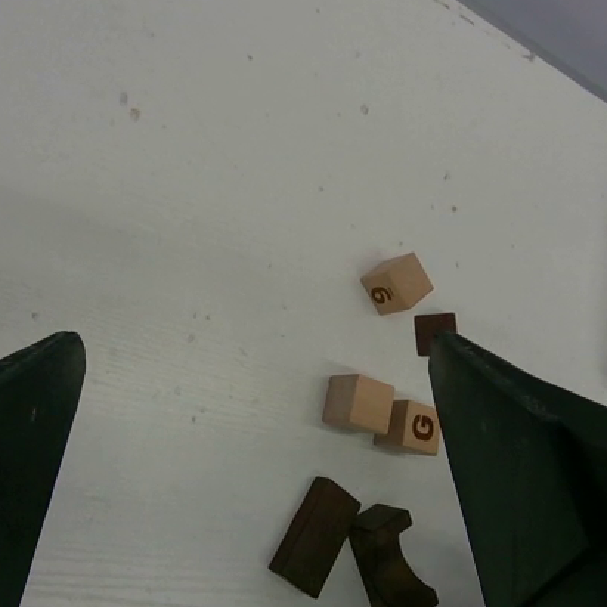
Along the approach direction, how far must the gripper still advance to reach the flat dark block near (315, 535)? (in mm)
28 millimetres.
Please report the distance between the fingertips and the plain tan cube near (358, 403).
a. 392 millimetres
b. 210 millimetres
b
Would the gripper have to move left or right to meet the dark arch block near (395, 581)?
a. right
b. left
a
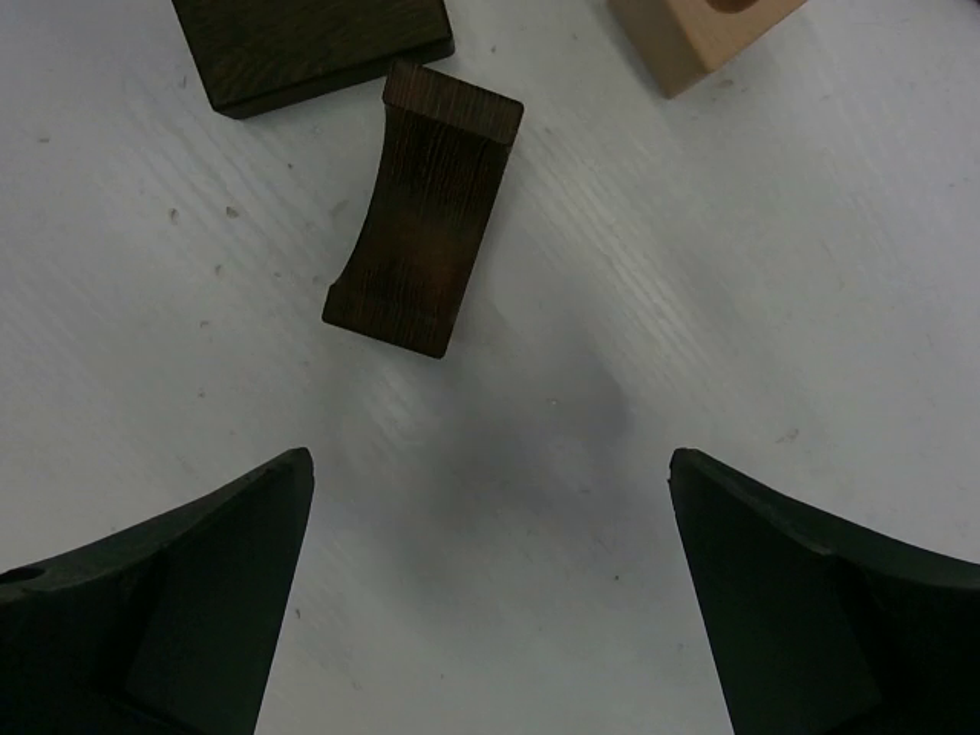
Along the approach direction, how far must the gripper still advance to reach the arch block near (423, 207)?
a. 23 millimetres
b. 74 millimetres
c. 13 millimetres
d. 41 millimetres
d
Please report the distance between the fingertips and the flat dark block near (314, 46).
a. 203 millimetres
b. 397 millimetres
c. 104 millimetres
c
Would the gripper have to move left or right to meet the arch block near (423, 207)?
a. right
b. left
b
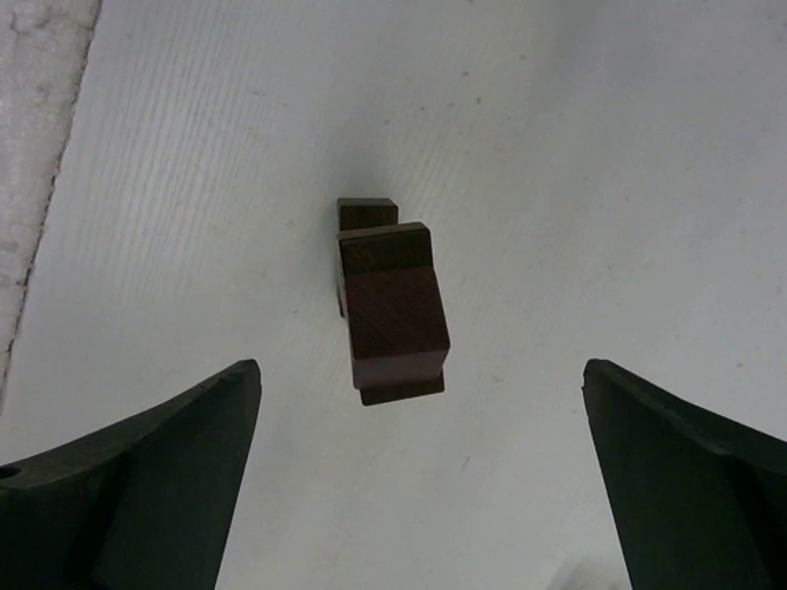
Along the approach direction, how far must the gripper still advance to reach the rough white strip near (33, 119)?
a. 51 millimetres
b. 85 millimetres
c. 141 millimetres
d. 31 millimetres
c
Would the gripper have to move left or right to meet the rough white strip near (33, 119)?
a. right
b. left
b
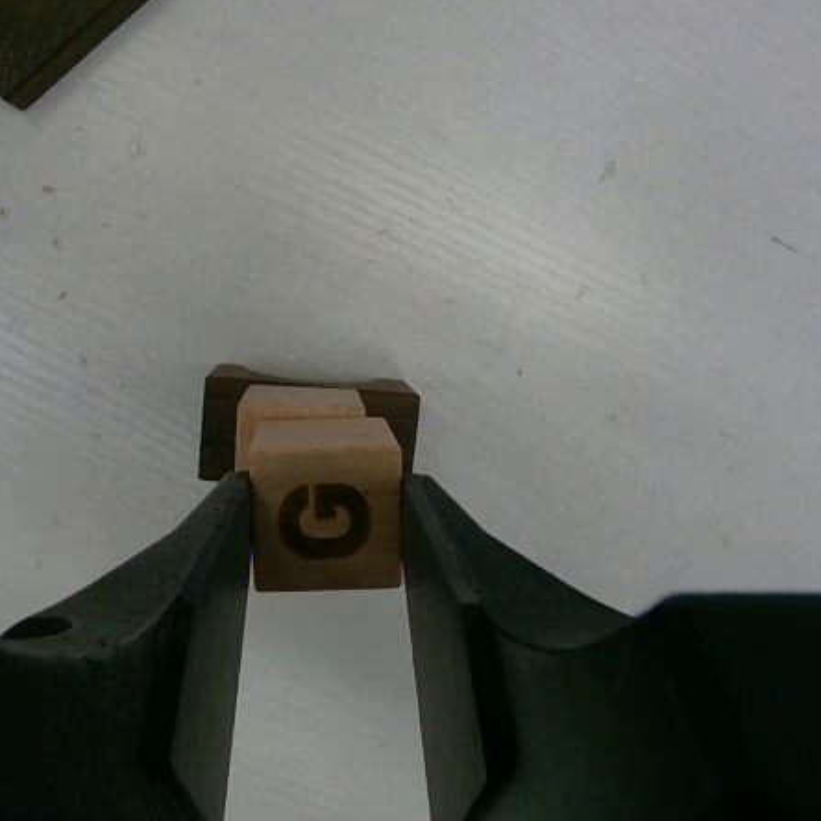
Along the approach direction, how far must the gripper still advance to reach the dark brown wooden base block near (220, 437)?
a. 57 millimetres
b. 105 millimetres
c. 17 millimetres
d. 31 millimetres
d
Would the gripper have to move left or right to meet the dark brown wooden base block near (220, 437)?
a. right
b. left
b
